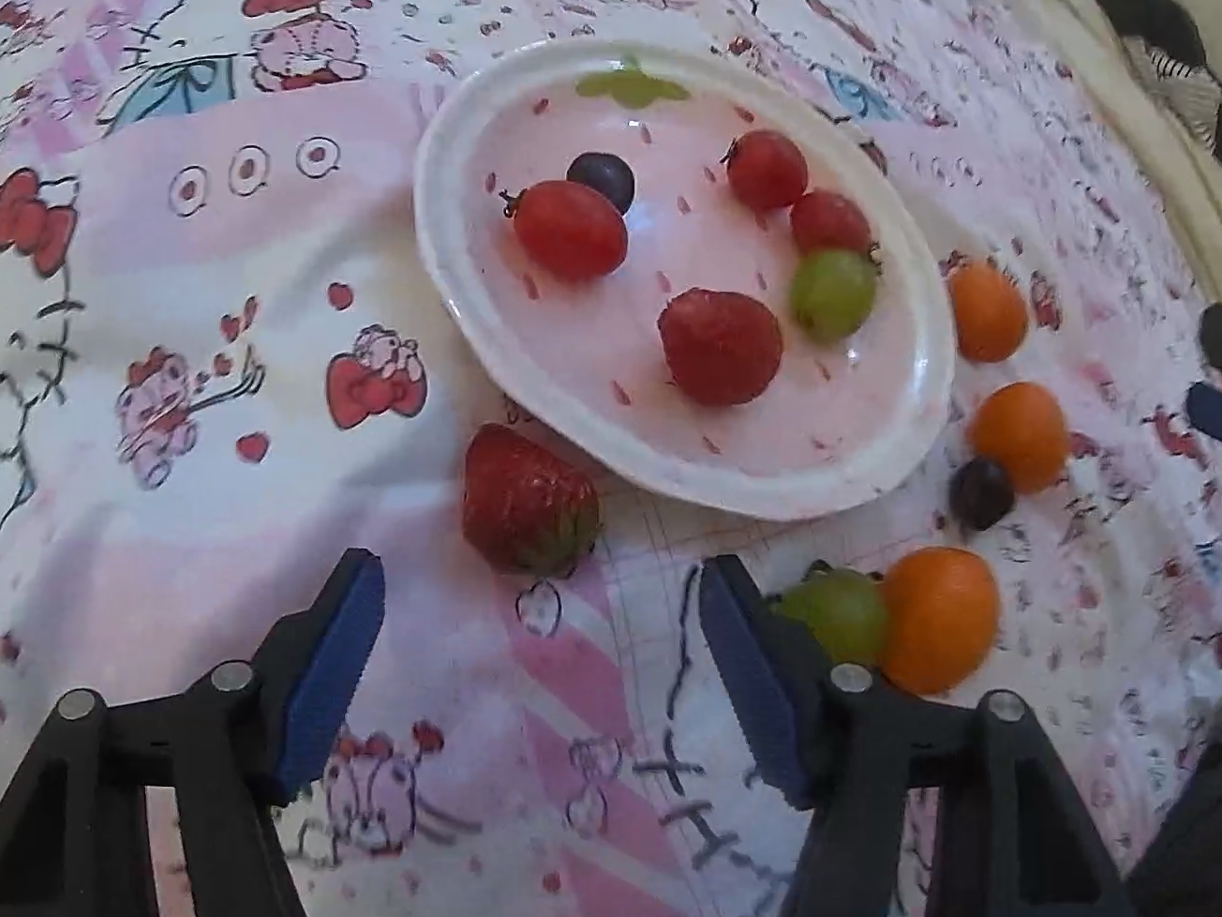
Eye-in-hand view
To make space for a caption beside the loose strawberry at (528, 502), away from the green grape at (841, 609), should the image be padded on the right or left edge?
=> Left.
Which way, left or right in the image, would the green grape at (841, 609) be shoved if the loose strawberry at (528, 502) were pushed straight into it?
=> Right.
